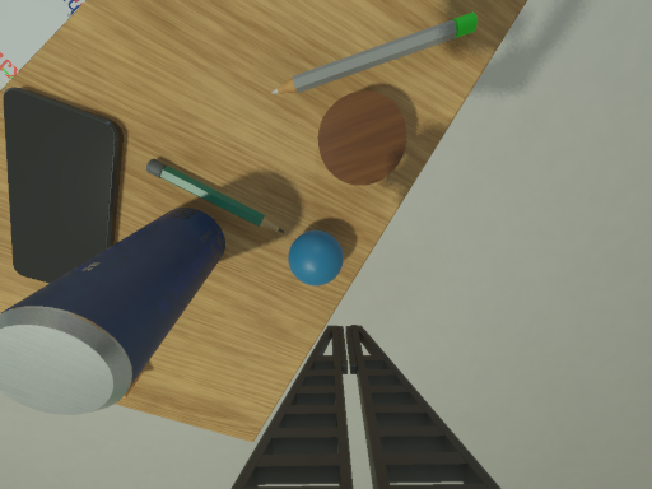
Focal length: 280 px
Q: distance between the spot at (576, 418) and the cylinder at (362, 138)? Give it in inches. Digits only.
Answer:
85.2
Is the can at (106, 316) in excess of 3 inches from the lens?
Answer:
yep
Depth order question: does the cylinder at (362, 138) come after the pencil at (209, 195) going away from the camera?
Answer:
nope
Check: the ball at (316, 257) nearer than 6 inches to camera?
Answer:
nope
How far into the scene is the phone at (59, 182), counting from the camera? Give it in inches. Digits only.
Answer:
7.9
